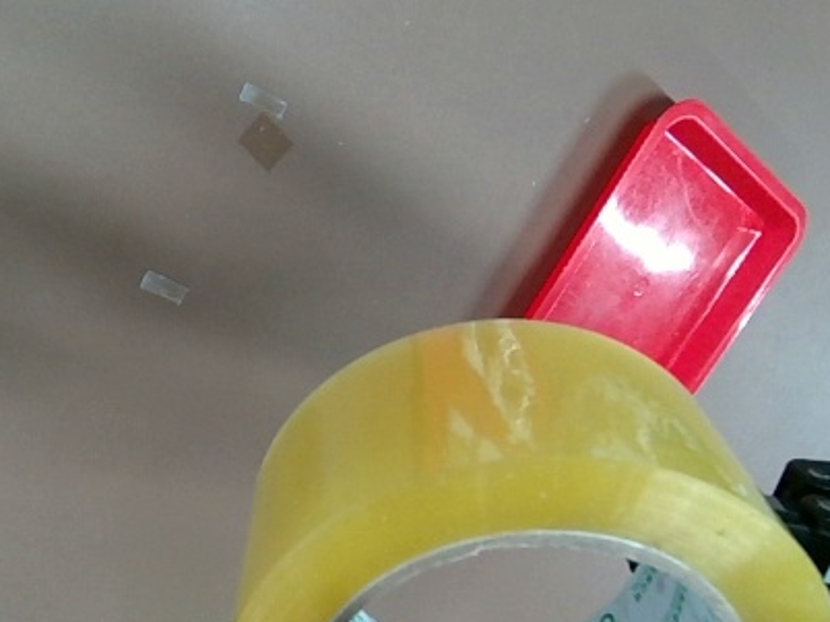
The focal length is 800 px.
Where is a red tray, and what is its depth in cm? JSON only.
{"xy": [692, 232], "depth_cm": 73.7}
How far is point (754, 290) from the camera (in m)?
0.79
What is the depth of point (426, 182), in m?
0.58
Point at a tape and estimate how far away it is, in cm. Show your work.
Position in the image: (467, 439)
Edge pixels: (245, 559), (827, 591)
Span in pixels = √((827 − 245)² + (591 − 559)²) = 583 px
Actual span ≈ 9.6 cm
Depth = focal length × actual span ÷ span in pixels = 800 × 9.6 ÷ 583 = 13.2 cm
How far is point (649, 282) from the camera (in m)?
0.74
